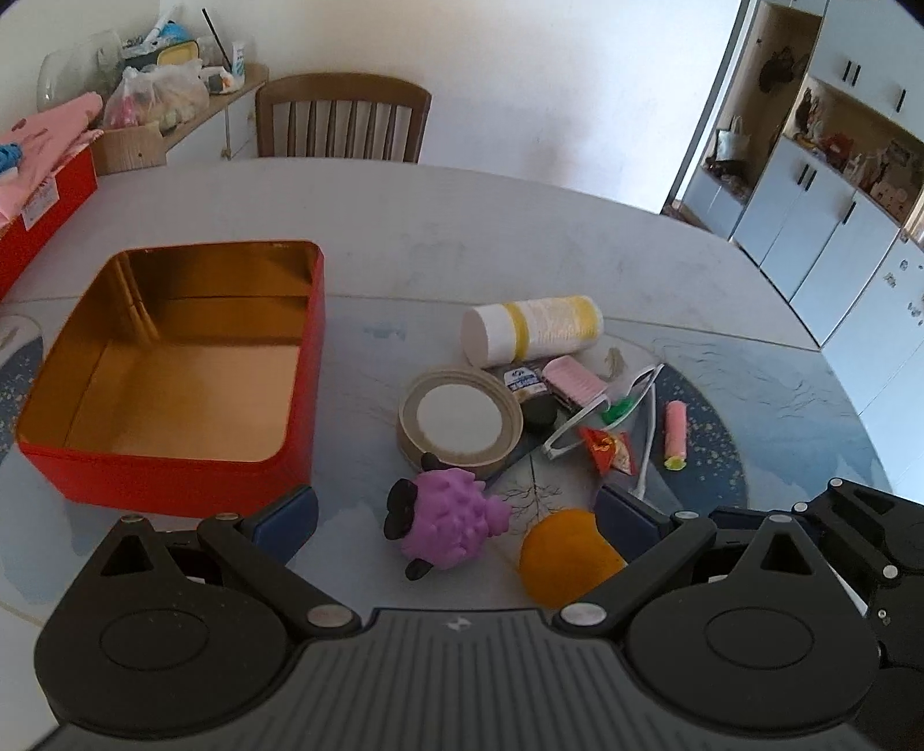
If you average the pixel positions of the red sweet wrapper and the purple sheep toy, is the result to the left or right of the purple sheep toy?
Right
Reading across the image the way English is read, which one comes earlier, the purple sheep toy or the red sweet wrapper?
The purple sheep toy
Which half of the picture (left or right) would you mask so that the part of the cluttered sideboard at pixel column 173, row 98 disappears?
Left
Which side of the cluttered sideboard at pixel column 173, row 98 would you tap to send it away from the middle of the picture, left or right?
Right
